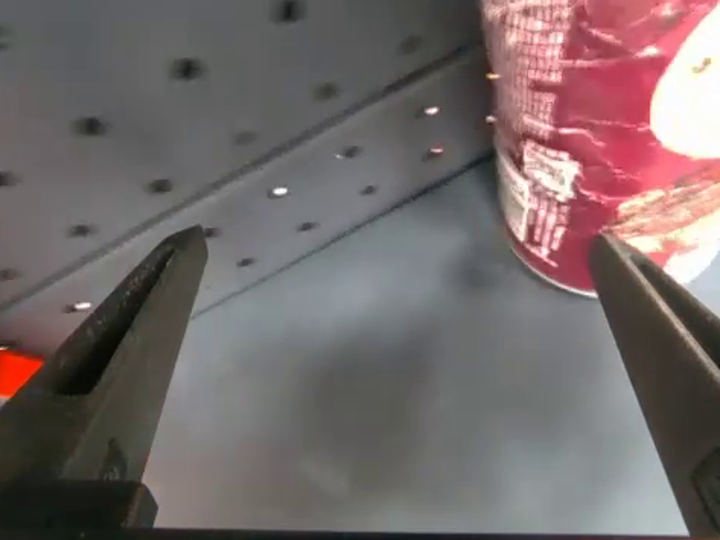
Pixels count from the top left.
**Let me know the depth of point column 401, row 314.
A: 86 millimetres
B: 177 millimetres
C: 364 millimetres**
B

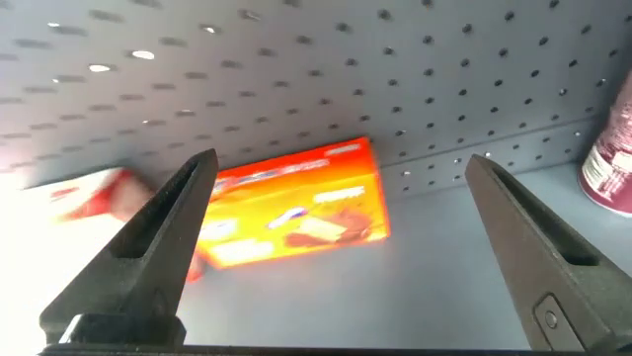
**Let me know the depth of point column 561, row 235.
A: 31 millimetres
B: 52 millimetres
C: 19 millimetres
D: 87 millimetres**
D

